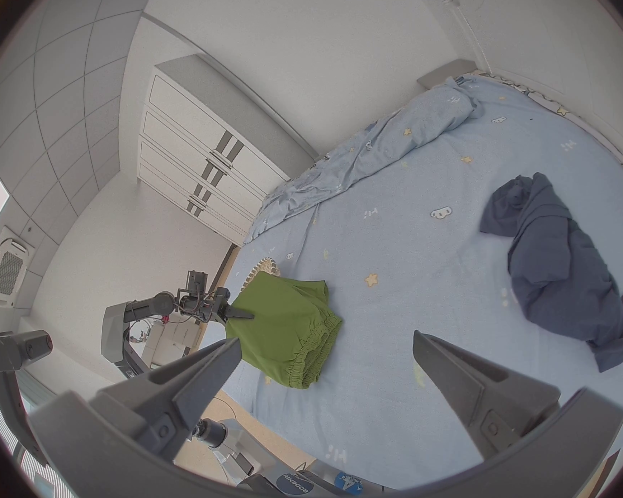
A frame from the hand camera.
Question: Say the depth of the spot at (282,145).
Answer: 1.54 m.

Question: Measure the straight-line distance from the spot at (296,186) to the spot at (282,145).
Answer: 0.75 m.

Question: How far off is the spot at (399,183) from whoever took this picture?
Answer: 0.55 m.

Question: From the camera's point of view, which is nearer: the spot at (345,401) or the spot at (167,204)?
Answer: The spot at (345,401).

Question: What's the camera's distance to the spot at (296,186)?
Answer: 1.07 m.

